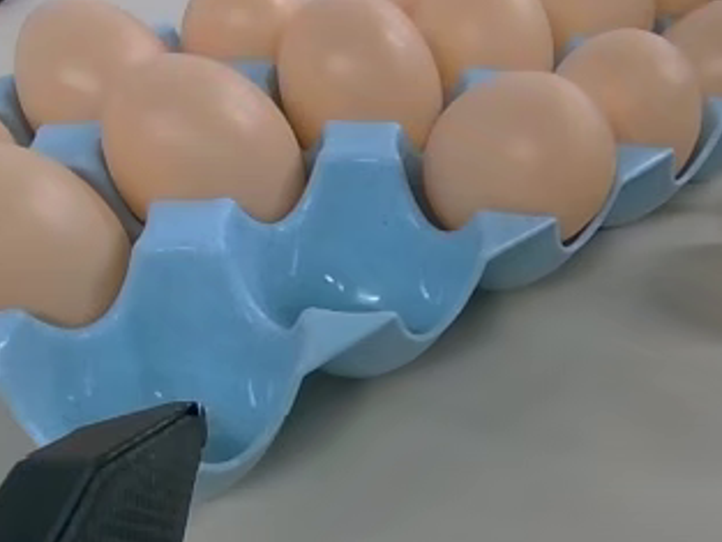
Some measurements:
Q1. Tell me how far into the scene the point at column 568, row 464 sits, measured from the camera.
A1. about 18.0 centimeters

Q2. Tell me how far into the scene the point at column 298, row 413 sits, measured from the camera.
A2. about 19.7 centimeters

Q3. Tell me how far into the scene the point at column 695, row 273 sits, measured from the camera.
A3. about 23.4 centimeters

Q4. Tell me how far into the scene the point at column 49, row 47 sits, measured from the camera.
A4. about 22.9 centimeters

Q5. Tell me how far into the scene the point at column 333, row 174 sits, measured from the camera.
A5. about 20.5 centimeters

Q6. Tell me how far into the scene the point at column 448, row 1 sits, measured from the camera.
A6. about 25.2 centimeters

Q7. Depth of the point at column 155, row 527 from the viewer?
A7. about 8.7 centimeters

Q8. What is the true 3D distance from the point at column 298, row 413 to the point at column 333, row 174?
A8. about 5.3 centimeters

